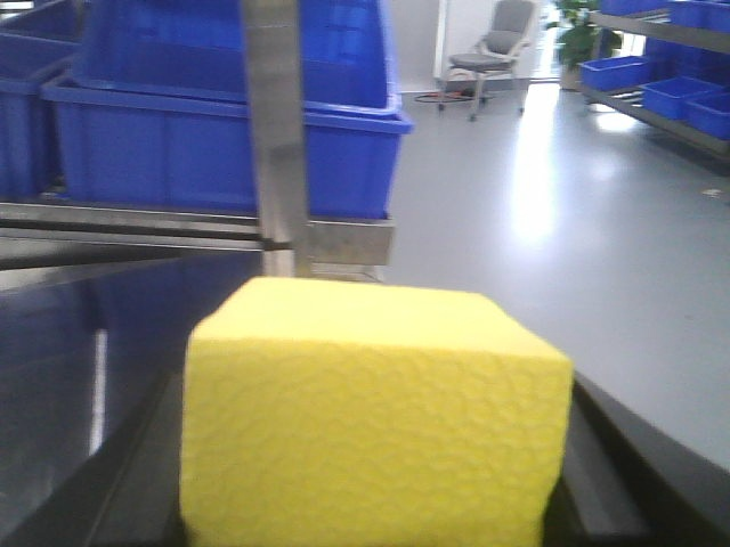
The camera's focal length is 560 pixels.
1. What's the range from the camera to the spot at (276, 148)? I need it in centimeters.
Roughly 66.1 cm.
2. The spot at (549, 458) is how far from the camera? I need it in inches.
Roughly 3.3 in.
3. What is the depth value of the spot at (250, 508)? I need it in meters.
Roughly 0.081 m.
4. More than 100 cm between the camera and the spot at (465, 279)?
Yes.
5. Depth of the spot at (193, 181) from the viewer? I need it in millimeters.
Roughly 749 mm.
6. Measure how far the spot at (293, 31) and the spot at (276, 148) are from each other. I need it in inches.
Roughly 5.2 in.
